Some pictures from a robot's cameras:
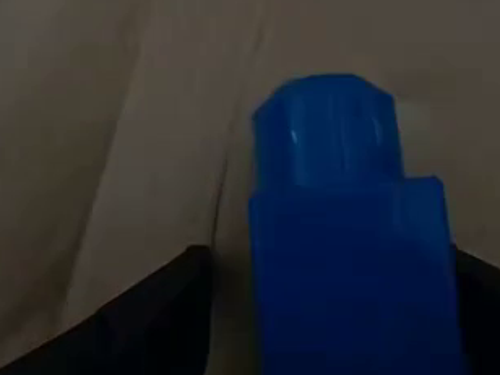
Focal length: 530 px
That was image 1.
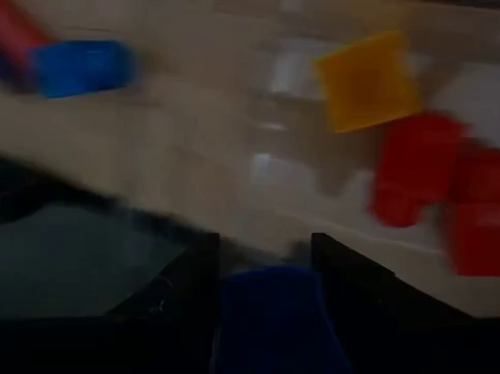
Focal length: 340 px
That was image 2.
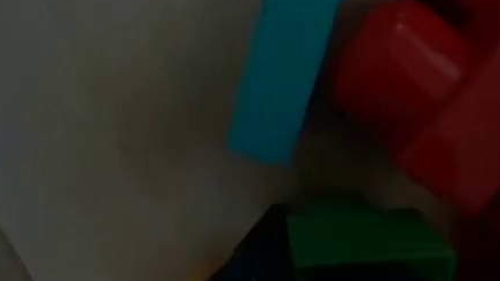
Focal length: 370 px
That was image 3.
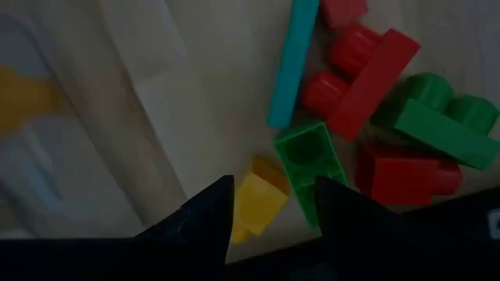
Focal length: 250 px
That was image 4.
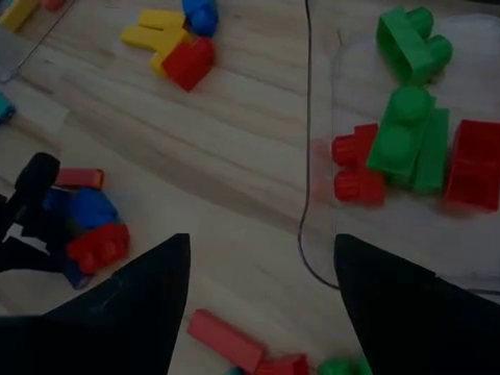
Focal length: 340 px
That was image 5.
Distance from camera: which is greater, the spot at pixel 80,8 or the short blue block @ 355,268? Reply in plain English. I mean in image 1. Of the spot at pixel 80,8 and the short blue block @ 355,268, the one sitting further away is the spot at pixel 80,8.
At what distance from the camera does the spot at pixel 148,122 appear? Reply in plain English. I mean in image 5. From the lens, the spot at pixel 148,122 is about 41.2 centimetres away.
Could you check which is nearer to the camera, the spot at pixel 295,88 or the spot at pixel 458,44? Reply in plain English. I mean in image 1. Comparing how far the spot at pixel 295,88 and the spot at pixel 458,44 are from the camera, the nearer is the spot at pixel 295,88.
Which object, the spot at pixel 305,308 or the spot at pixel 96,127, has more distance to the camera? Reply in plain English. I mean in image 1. For the spot at pixel 305,308 versus the spot at pixel 96,127, the deeper object is the spot at pixel 96,127.
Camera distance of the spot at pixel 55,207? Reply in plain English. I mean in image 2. The spot at pixel 55,207 lies at roughly 28.1 centimetres from the camera.
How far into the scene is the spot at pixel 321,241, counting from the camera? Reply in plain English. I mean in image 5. The spot at pixel 321,241 sits 31.4 centimetres from the camera.
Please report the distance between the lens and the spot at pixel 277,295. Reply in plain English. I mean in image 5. The distance from the camera to the spot at pixel 277,295 comes out to 31.6 centimetres.
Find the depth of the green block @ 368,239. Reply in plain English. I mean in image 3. From where the picture was taken, the green block @ 368,239 is about 7.7 centimetres away.
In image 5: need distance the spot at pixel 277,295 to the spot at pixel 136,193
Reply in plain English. In the real scene, the spot at pixel 277,295 and the spot at pixel 136,193 are separated by 20.2 centimetres, point to point.
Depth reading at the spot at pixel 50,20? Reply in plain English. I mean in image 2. The range from the camera to the spot at pixel 50,20 is 23.5 centimetres.
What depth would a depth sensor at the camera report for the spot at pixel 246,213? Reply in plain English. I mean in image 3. The spot at pixel 246,213 is at a depth of 11.0 centimetres.
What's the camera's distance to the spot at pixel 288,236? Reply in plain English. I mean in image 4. The z-distance from the camera to the spot at pixel 288,236 is 20.5 centimetres.
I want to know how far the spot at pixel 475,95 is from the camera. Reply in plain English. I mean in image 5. Along the camera's viewing axis, the spot at pixel 475,95 is 29.8 centimetres out.
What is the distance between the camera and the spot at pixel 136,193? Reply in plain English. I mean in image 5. The spot at pixel 136,193 appears at a camera distance of 39.5 centimetres.
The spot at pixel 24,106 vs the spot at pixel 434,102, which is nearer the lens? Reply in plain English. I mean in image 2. Of the spot at pixel 24,106 and the spot at pixel 434,102, the lower depth value goes to the spot at pixel 434,102.
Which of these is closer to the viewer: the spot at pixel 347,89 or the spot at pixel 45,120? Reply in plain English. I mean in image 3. Comparing the spot at pixel 347,89 and the spot at pixel 45,120, the smaller distance from the camera belongs to the spot at pixel 347,89.
